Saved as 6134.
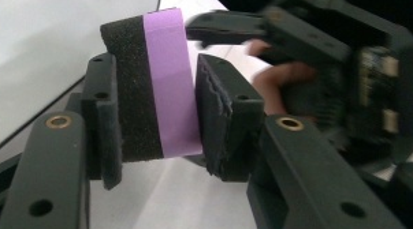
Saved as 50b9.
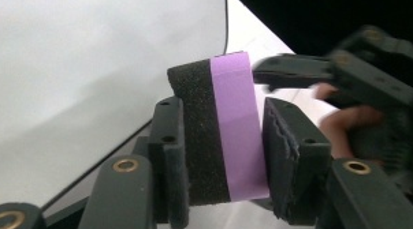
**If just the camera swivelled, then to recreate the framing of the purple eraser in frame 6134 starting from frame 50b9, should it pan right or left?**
Right

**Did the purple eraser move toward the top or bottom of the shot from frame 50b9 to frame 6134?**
Top

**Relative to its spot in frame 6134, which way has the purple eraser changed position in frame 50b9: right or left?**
Right

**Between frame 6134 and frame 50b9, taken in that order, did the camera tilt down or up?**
Up

